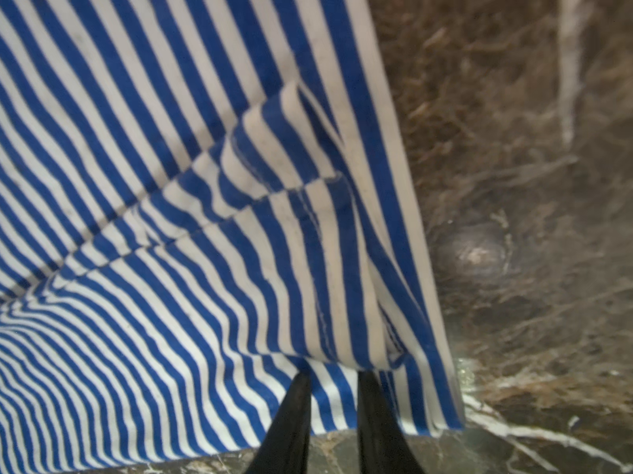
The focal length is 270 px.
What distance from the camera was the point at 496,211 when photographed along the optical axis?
0.066 meters

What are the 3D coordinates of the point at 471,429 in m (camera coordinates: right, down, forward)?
(0.061, 0.071, 0.101)

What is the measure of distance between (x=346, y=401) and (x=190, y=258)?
74mm

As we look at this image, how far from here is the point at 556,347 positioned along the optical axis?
0.258 feet

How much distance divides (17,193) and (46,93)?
0.035 meters

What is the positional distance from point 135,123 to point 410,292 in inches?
3.43

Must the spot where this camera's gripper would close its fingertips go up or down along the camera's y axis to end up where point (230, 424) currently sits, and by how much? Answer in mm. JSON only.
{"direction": "down", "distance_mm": 27}

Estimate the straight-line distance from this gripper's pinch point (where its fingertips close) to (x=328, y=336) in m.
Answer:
0.023

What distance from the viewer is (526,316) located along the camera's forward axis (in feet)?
0.250

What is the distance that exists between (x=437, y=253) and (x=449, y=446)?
8.7 centimetres

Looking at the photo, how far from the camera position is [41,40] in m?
0.069

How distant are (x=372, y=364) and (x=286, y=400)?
2.8cm

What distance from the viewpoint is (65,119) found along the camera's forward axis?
0.252 feet

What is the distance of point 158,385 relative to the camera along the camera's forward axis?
4.79 inches

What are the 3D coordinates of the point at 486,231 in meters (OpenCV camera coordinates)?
(0.046, -0.001, 0.068)

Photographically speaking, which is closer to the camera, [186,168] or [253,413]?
[186,168]

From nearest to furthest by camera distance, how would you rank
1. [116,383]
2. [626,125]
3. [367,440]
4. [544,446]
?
[626,125] < [367,440] < [544,446] < [116,383]

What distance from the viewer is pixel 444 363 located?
8.4cm

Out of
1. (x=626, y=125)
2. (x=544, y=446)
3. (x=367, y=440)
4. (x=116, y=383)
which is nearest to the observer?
(x=626, y=125)

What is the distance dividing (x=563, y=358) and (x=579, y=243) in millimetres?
39

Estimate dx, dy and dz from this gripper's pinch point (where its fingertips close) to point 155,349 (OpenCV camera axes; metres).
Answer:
(-0.071, -0.008, 0.016)

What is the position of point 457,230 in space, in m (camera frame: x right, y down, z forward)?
(0.038, -0.002, 0.070)

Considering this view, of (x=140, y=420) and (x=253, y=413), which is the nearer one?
(x=253, y=413)

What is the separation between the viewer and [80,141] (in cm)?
7.9

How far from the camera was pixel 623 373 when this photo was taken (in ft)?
0.255

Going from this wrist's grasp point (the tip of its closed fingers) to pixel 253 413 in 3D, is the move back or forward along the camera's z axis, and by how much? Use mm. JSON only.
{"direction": "forward", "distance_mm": 19}
